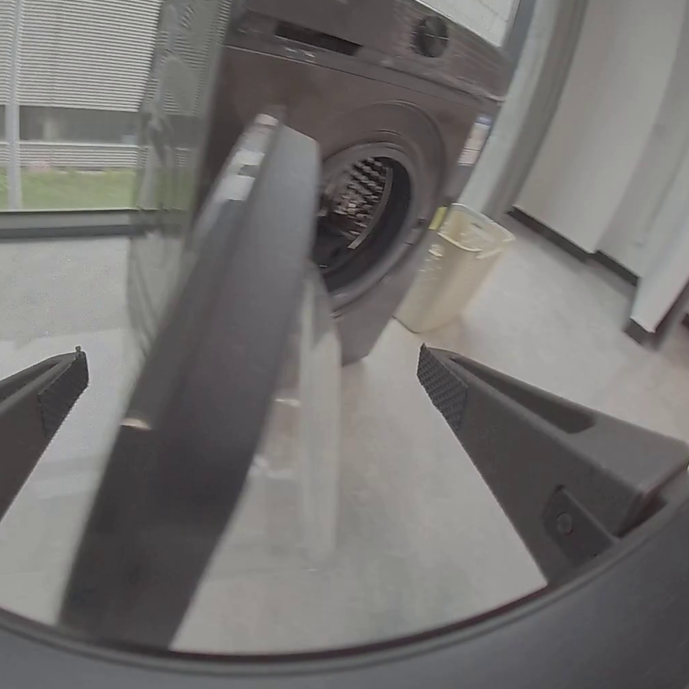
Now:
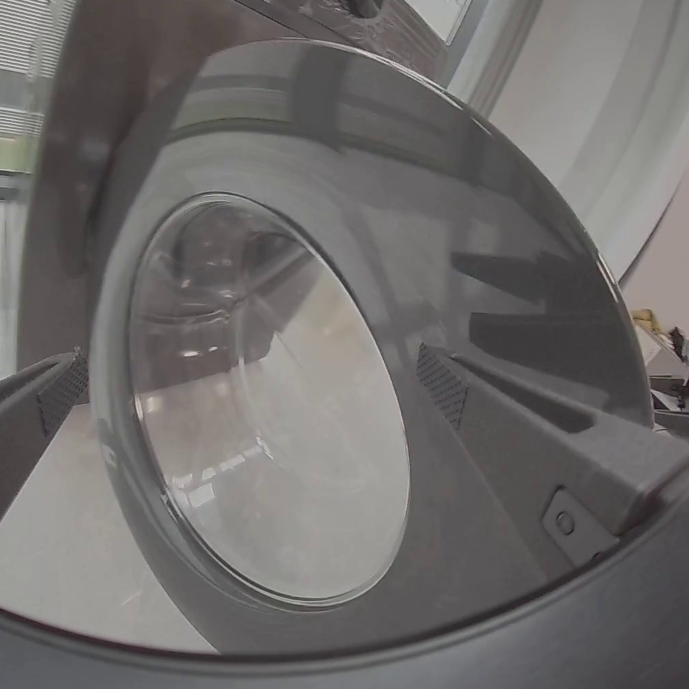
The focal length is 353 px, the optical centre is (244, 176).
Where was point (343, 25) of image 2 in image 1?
[418, 66]
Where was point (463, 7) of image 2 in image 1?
out of view
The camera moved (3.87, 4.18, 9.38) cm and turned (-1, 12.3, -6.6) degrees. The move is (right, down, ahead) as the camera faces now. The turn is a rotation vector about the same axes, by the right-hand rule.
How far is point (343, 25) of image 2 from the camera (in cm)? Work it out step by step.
In image 1: (418, 66)
Lens distortion: too large to triangulate
Estimated depth ≈ 38.8 cm
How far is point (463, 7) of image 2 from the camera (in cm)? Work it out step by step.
In image 1: out of view, so can't triangulate
Estimated depth ≈ 183.8 cm
